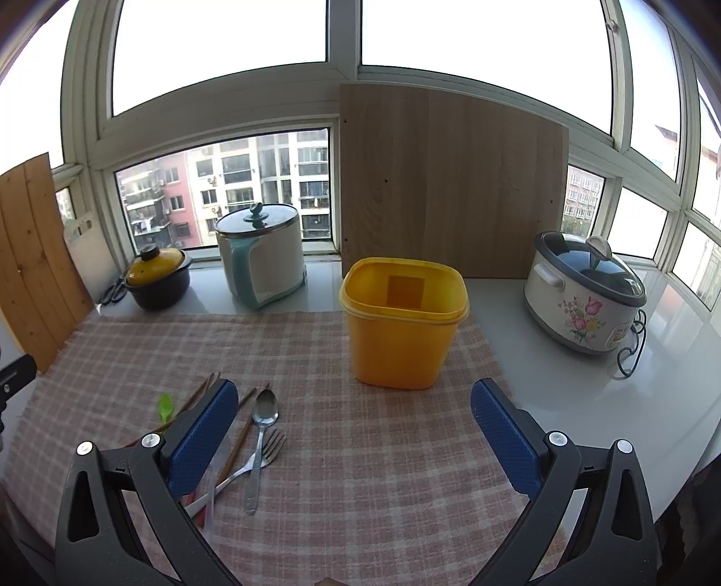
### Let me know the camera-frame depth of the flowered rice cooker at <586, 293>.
About 33.0 centimetres from the camera.

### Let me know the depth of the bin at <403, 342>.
About 29.9 centimetres from the camera.

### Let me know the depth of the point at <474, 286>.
About 57.9 centimetres from the camera.

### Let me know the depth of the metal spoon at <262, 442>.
About 29.0 centimetres from the camera.

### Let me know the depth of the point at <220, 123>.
About 45.0 centimetres from the camera.

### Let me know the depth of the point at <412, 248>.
About 57.3 centimetres from the camera.

